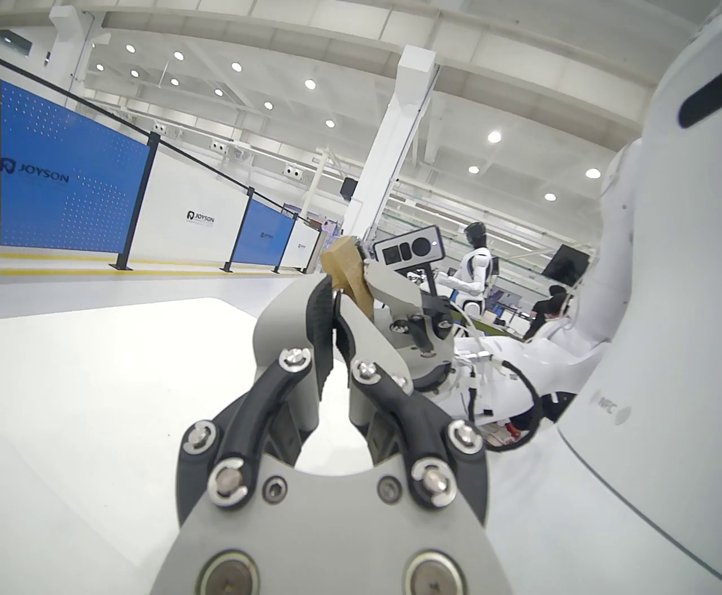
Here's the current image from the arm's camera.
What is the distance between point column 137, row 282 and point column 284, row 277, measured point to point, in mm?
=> 2641 mm
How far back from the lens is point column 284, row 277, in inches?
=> 183.9 in
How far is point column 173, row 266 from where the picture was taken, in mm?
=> 2871 mm
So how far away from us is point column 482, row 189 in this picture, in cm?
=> 655.8 cm
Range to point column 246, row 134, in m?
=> 6.680 m
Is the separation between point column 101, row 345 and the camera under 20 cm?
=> no
